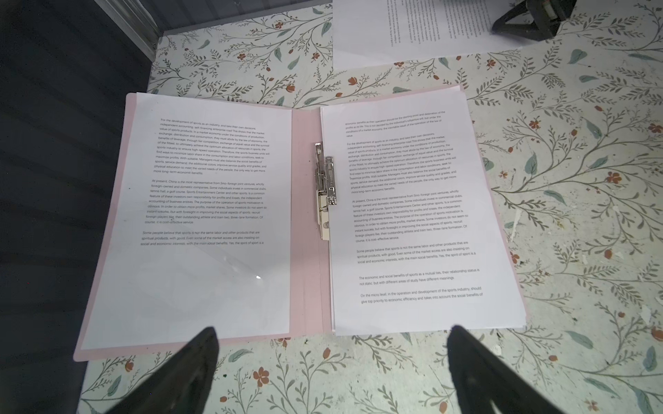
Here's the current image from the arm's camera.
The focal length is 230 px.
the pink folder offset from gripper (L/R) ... left by 3.2 centimeters
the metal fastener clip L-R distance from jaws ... left by 0.7 centimeters
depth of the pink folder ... 31.6 centimeters
